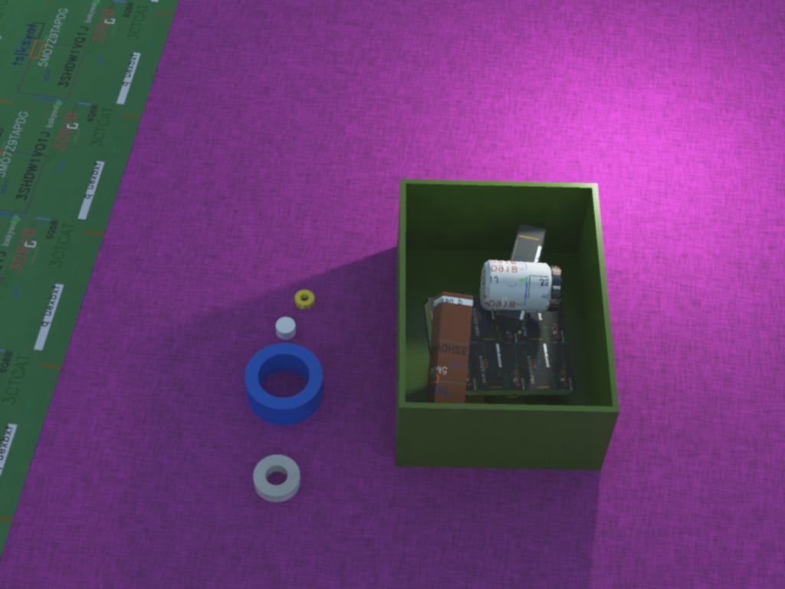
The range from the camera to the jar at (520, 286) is 6.7ft.
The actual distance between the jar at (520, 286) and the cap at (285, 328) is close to 1.2ft.
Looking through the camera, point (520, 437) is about 6.5ft away.
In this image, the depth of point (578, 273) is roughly 7.4ft.
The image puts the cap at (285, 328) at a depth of 7.1ft.
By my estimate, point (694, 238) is 7.5ft from the camera.
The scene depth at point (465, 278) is 7.3ft.
